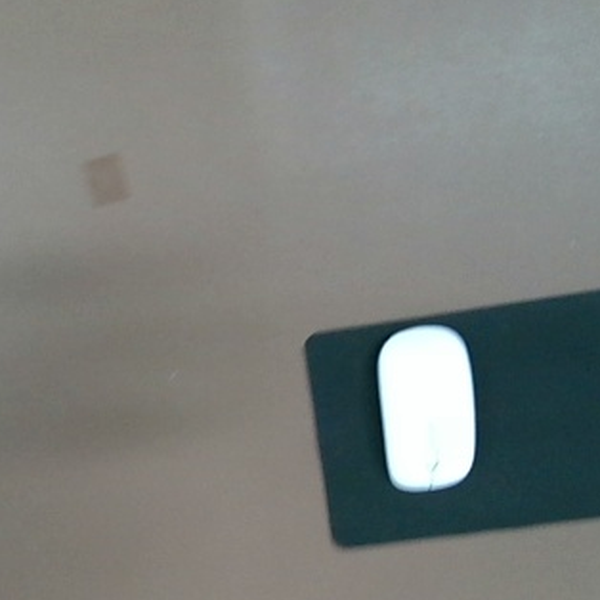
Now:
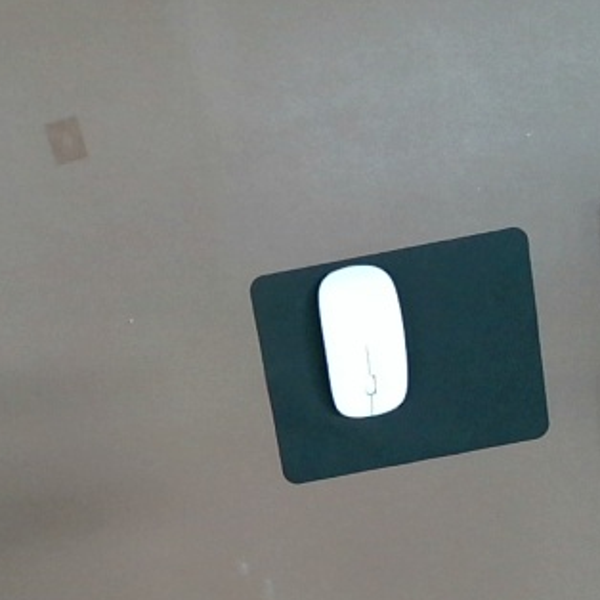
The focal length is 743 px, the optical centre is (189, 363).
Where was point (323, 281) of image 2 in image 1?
[387, 342]
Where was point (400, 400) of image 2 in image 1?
[464, 470]
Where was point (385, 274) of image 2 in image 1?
[457, 335]
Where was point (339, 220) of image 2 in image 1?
[408, 274]
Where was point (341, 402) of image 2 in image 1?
[398, 469]
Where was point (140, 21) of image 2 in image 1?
[191, 47]
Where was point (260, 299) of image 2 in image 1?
[315, 357]
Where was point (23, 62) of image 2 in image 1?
[61, 91]
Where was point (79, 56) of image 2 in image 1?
[122, 86]
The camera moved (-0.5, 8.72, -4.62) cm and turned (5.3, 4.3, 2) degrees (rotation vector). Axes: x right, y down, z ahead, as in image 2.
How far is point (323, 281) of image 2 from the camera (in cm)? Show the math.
Same point in image 1: (387, 342)
Lens distortion: small
Corrected for the turn = (387, 342) rotated by (-5.3, -4.3, -2) degrees = (329, 405)
Parallax in y = 405 − 281 = 124 px
Pixels from centre = 405 − 363 = 42 px
Depth = (focal length × move down − pixels from centre × move ahead) / parallax = (743 × 8.72 − 42 × (-4.62)) / 124 = (6478.96 − (-194.04)) / 124 = 6673 / 124 = 53.8 cm
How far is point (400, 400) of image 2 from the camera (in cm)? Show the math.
Same point in image 1: (464, 470)
Lens distortion: small
Corrected for the turn = (464, 470) rotated by (-5.3, -4.3, -2) degrees = (411, 529)
Parallax in y = 529 − 400 = 129 px
Pixels from centre = 529 − 363 = 166 px
Depth = (focal length × move down − pixels from centre × move ahead) / parallax = (743 × 8.72 − 166 × (-4.62)) / 129 = (6478.96 − (-766.92)) / 129 = 7245.88 / 129 = 56.2 cm
